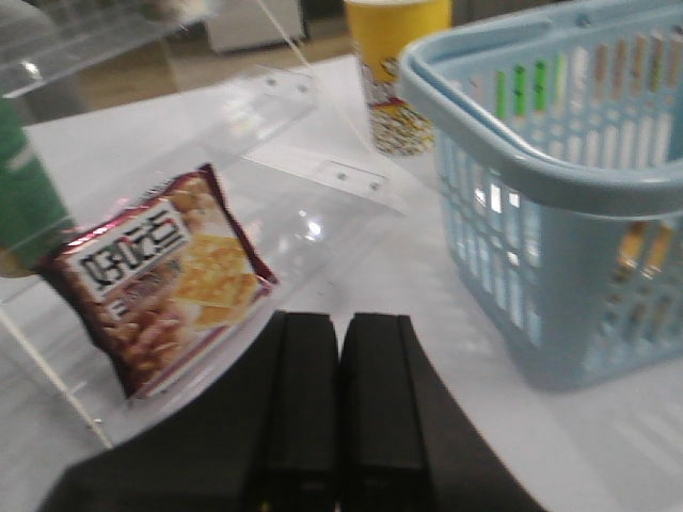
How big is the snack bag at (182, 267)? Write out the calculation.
Physical span ≈ 13.3 cm
Endpoints: (90, 333), (240, 227)
Span in the image = √((240 − 90)² + (333 − 227)²) = 184 px
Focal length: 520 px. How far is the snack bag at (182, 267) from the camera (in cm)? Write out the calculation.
Distance = focal length × physical span ÷ span in the image = 520 × 13.3 ÷ 184 = 37.6 cm
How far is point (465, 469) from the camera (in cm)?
7.1
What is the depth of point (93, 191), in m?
0.661
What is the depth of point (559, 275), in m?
0.296
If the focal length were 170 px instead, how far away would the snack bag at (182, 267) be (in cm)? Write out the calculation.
Distance = focal length × physical span ÷ span in the image = 170 × 13.3 ÷ 184 = 12.3 cm
